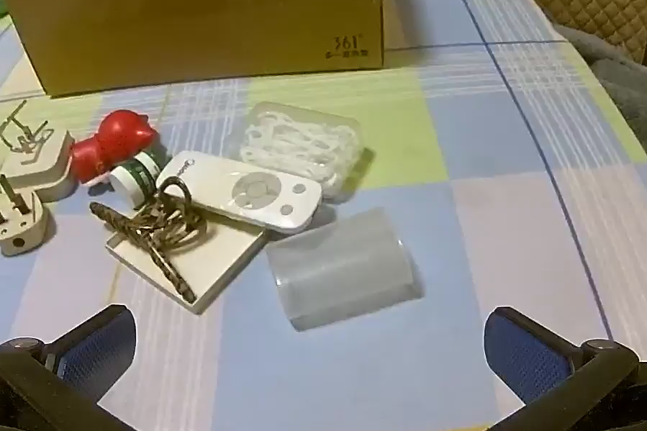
1. Pushing the frosted cup at x=353, y=267 in a straight line until it touches the red figurine at x=124, y=134: which way does the frosted cup at x=353, y=267 travel in the camera's view, left or right?
Left
2. Which direction word would mislead someone about where the frosted cup at x=353, y=267 is relative to the red figurine at x=124, y=134, left or right?
Left
3. Scanning the photo from top to bottom, do you reach the red figurine at x=124, y=134 after the frosted cup at x=353, y=267?
No
